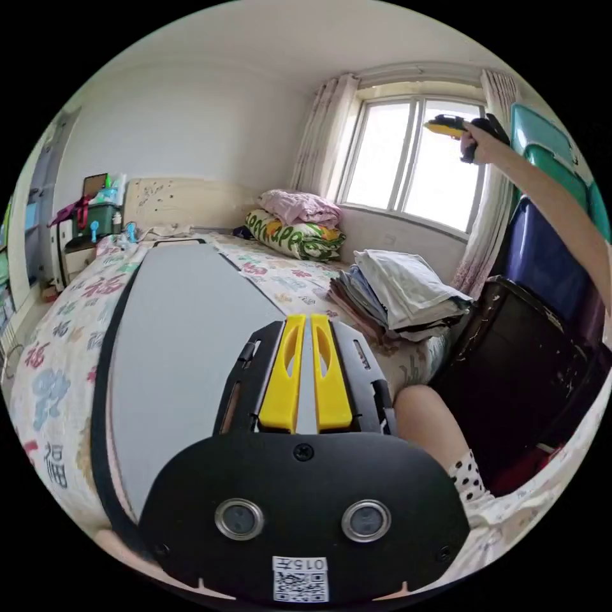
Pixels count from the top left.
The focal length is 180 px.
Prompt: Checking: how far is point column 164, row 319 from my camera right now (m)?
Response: 0.526 m or so.

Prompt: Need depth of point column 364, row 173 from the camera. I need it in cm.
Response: The depth is 217.7 cm.

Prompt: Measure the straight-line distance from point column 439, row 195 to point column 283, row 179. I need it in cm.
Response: Just about 266.5 cm.

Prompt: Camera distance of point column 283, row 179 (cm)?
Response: The depth is 282.4 cm.

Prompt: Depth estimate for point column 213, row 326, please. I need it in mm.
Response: 573 mm, roughly.

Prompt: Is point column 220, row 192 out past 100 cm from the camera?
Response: yes

